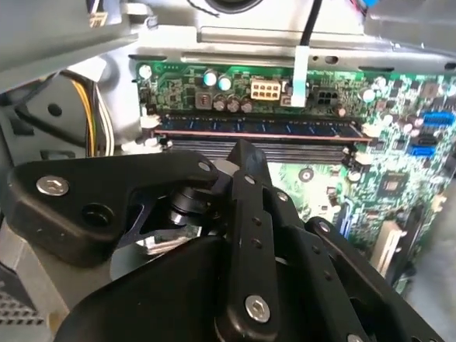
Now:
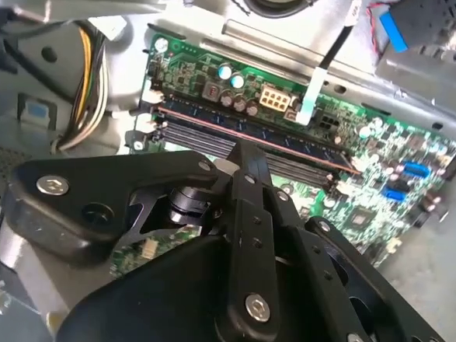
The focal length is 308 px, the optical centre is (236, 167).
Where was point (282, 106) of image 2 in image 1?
[275, 95]
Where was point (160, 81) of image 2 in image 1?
[154, 104]
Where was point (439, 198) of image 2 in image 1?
out of view
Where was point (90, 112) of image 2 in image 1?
[102, 151]
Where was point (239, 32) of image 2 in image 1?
[216, 35]
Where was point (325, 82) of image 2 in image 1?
[313, 58]
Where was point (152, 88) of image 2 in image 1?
[148, 113]
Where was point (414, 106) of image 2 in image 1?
[416, 53]
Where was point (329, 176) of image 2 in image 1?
[345, 149]
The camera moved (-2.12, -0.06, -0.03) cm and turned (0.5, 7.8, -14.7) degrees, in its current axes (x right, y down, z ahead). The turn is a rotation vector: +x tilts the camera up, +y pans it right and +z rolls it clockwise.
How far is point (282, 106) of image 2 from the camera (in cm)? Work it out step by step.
In image 1: (275, 95)
Lens distortion: small
Without the rotation = (275, 95) rotated by (-0.5, -7.8, 14.7) degrees = (250, 105)
Disparity in x = 250 - 282 = -32 px
Pixels from centre = 250 - 236 = 14 px
Depth = (focal length × move right - pixels from centre × move ahead) / disparity = (308 × (-2.12) - 14 × (-0.03)) / (-32) = (-652.96 - (-0.42)) / (-32) = -652.54 / (-32) = 20.4 cm
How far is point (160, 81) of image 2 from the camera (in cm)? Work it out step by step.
In image 1: (154, 104)
Lens distortion: small
Without the rotation = (154, 104) rotated by (-0.5, -7.8, 14.7) degrees = (127, 79)
Disparity in x = 127 - 160 = -33 px
Pixels from centre = 127 - 236 = -109 px
Depth = (focal length × move right - pixels from centre × move ahead) / disparity = (308 × (-2.12) - (-109) × (-0.03)) / (-33) = (-652.96 - 3.27) / (-33) = -656.23 / (-33) = 19.9 cm
